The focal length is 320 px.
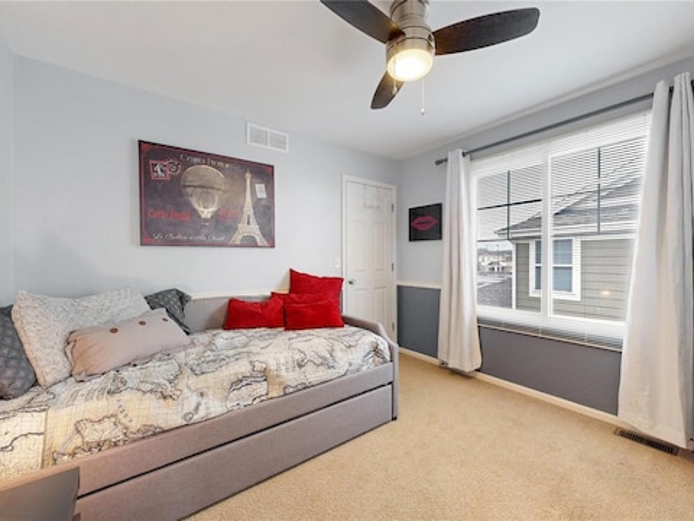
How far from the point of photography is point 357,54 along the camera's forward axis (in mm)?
1991

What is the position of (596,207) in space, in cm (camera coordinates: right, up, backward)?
(196, 41, -245)

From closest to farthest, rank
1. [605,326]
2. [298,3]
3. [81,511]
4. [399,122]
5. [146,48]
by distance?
1. [81,511]
2. [298,3]
3. [146,48]
4. [605,326]
5. [399,122]

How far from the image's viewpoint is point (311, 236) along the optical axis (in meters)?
3.41

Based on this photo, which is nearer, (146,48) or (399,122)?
(146,48)

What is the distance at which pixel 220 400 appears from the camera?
167cm

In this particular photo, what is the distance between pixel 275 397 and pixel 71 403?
921 millimetres

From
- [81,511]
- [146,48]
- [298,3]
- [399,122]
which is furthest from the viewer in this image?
[399,122]

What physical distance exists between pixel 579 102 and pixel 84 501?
3899mm

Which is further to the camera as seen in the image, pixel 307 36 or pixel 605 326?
pixel 605 326

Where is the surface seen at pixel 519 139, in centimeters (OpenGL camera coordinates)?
(159, 111, -288)

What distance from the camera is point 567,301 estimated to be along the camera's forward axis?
2645 millimetres

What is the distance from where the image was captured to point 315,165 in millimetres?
3424

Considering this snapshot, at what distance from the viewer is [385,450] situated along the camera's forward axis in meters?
2.04

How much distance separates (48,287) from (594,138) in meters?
4.13

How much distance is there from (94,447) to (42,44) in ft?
7.60

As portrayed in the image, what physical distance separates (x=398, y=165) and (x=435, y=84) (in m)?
1.81

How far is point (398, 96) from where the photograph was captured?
8.22 ft

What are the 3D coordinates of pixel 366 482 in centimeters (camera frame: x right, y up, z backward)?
(11, -123, -176)

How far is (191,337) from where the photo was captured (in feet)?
7.68

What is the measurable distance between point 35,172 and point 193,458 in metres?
2.09

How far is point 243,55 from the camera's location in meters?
2.03

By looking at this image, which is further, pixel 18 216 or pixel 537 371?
pixel 537 371
